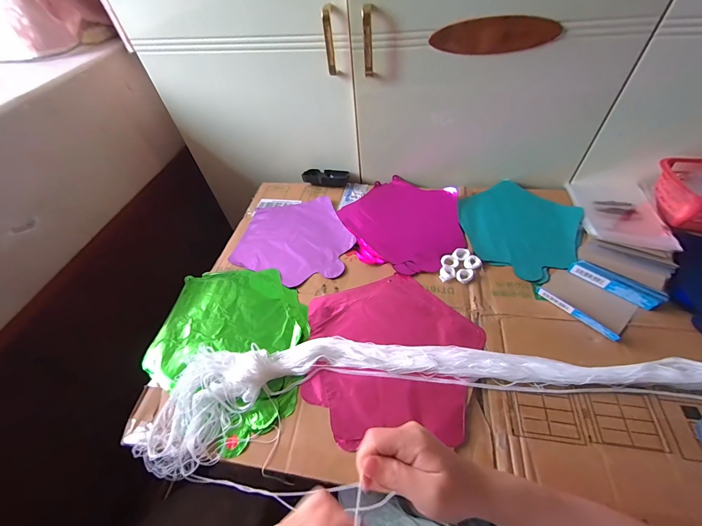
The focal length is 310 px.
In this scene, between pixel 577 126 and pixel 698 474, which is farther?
pixel 577 126

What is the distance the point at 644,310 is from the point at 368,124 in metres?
0.586

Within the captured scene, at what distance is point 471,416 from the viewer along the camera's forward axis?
0.399 m

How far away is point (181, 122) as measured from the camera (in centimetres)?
77.2

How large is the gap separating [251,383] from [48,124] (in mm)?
721

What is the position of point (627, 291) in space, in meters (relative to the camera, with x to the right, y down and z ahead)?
(0.435, 0.044, 0.479)

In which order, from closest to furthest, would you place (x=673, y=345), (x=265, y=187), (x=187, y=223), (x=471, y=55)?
(x=673, y=345)
(x=471, y=55)
(x=265, y=187)
(x=187, y=223)

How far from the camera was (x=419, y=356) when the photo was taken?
424 millimetres

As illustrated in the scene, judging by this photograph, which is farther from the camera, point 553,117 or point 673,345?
point 553,117

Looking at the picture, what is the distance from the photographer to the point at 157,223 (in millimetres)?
917

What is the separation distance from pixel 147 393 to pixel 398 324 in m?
0.395

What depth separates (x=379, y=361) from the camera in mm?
426

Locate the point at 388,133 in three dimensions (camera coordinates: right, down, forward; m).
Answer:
(0.083, -0.282, 0.666)

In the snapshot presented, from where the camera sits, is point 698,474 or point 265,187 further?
point 265,187

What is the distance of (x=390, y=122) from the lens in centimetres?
64.7

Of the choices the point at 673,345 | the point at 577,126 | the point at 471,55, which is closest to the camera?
the point at 673,345

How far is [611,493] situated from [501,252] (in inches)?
14.15

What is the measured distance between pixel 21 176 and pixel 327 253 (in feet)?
2.111

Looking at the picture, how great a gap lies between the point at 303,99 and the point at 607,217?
69.0cm

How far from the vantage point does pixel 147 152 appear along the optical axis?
2.814 feet

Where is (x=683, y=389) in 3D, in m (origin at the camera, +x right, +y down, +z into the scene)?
(0.442, 0.168, 0.405)

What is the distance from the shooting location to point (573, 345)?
449mm

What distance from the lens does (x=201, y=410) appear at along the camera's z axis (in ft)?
1.356
